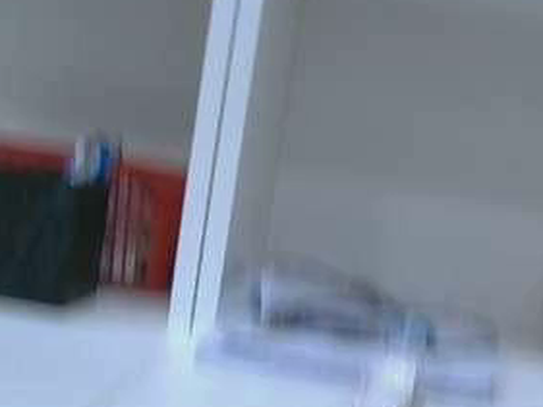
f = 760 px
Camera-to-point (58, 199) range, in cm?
60.1 cm
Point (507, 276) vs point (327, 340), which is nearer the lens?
Point (327, 340)
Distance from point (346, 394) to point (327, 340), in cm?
8.9 cm
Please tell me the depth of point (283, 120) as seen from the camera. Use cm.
82.9 cm
